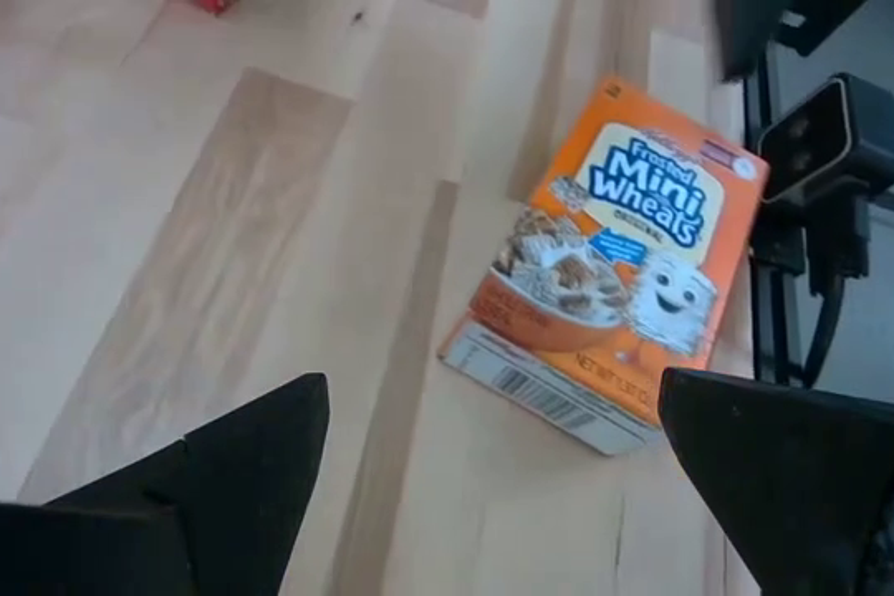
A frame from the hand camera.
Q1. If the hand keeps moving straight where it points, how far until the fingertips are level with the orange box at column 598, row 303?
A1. Approx. 54 millimetres

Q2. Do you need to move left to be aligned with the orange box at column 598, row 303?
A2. No

